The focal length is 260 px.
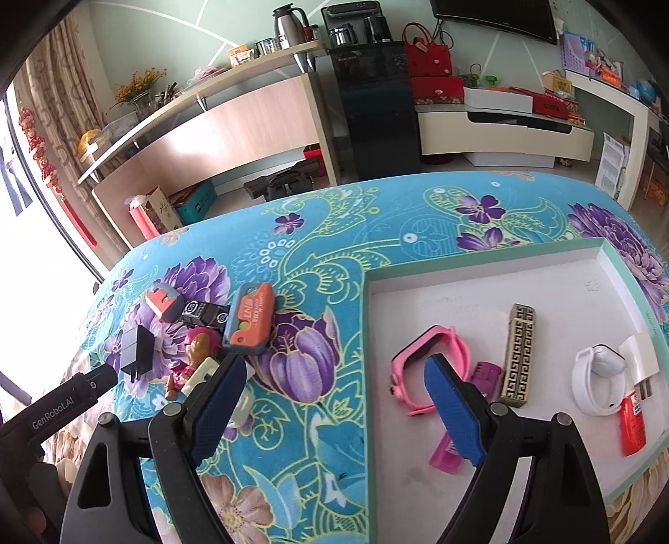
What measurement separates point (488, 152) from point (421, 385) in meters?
1.433

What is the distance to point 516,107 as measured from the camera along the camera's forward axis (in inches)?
32.85

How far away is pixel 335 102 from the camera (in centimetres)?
110.5

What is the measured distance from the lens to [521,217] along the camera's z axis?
0.242 meters

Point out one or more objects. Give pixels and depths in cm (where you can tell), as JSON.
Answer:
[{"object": "red tube", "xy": [631, 427]}, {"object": "gold-and-black patterned rectangular box", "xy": [519, 356], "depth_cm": 14.0}, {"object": "white plug adapter", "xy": [640, 360]}, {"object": "magenta plastic comb", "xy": [450, 452]}, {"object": "white wristband", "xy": [596, 377]}]

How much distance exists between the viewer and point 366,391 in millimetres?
148

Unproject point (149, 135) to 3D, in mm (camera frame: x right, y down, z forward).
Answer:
(-1271, -1054, 1194)

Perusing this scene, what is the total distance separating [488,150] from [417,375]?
4.493 feet

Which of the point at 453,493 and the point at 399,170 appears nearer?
the point at 453,493

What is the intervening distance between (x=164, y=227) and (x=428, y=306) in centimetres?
143.3

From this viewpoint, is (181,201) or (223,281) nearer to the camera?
(223,281)

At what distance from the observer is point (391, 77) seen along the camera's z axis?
79.2 cm

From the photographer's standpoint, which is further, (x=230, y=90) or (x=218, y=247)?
(x=230, y=90)

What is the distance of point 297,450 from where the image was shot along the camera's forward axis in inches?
6.07

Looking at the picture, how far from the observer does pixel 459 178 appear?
0.313 m

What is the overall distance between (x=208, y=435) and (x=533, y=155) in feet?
5.684

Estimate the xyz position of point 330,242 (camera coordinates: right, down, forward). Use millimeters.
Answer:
(-3, -51, 284)

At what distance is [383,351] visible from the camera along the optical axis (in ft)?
0.623
